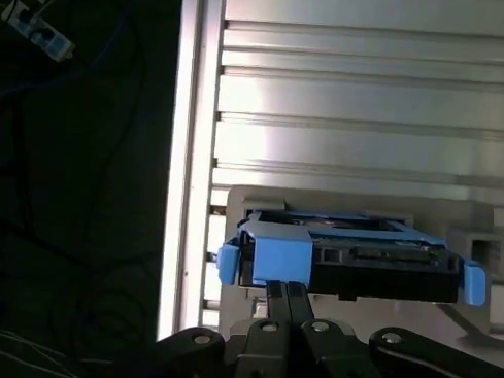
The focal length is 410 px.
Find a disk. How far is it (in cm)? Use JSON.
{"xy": [376, 264], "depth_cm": 18.6}
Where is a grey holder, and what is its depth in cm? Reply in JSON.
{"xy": [243, 200], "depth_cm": 33.0}
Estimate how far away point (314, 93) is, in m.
0.347
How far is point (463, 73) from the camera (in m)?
0.342
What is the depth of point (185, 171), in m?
0.347
